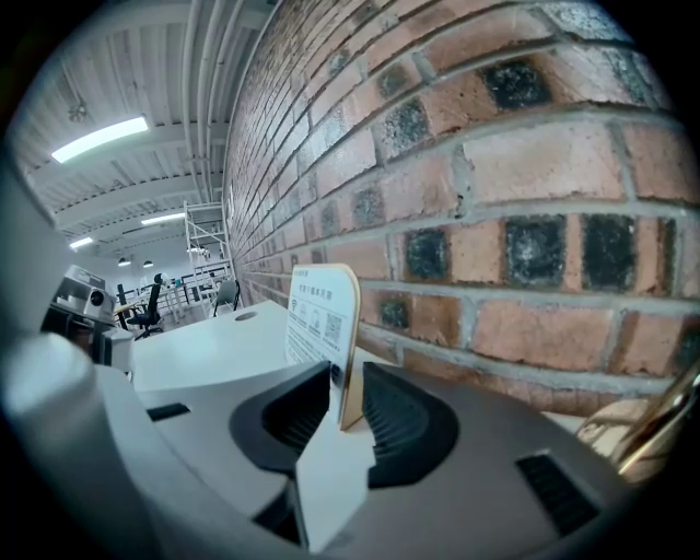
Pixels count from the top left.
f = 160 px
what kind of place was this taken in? an office or workshop-like indoor space
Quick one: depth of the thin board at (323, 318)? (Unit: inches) 5 inches
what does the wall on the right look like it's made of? reddish brick with grey mortar
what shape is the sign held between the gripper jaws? flat rectangle with rounded top corners
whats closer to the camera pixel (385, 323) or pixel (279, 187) pixel (385, 323)
